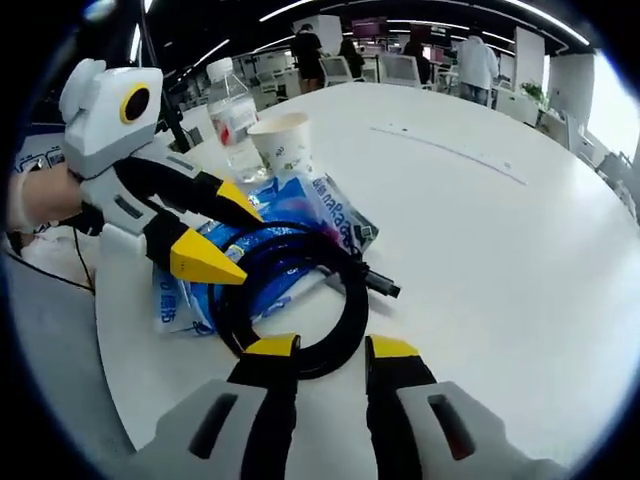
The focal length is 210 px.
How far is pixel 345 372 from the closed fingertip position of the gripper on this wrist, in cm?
2.9

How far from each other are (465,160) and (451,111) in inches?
12.97

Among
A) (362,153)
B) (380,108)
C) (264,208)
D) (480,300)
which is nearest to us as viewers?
(480,300)

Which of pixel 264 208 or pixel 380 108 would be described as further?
pixel 380 108

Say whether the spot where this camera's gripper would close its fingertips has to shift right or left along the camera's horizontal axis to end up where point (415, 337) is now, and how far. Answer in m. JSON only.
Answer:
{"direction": "right", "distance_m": 0.047}

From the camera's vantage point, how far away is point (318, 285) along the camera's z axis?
160mm

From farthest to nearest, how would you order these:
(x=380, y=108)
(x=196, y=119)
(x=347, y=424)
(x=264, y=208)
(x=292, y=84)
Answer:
(x=292, y=84) > (x=196, y=119) > (x=380, y=108) > (x=264, y=208) > (x=347, y=424)

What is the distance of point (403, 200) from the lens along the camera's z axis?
0.688 feet

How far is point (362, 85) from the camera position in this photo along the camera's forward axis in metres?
0.72

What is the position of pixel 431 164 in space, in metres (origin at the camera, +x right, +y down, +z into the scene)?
(0.140, -0.107, 0.251)

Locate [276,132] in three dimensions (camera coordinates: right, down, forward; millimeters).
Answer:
(-50, -105, 177)

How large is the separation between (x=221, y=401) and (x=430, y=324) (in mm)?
132

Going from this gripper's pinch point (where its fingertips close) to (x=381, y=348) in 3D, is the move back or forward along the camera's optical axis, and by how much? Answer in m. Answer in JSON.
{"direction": "back", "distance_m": 0.042}

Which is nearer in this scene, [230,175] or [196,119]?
[230,175]

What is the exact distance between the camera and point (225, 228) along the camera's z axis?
178 millimetres

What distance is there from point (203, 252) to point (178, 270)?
0.02 meters

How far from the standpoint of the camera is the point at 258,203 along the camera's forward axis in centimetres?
18.8

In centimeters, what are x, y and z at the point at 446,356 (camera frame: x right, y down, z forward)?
(7.8, 7.6, 11.0)

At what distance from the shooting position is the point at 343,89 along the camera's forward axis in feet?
2.20

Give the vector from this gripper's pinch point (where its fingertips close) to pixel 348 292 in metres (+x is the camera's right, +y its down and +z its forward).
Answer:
(0.002, -0.022, 0.013)

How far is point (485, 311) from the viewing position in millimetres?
123

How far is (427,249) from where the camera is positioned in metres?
0.17

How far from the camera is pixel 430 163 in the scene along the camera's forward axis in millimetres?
252

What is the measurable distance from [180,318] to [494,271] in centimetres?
27.6

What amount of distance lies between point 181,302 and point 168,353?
51 mm

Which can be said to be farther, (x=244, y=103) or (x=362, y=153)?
(x=362, y=153)

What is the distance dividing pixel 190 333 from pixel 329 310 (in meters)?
0.12
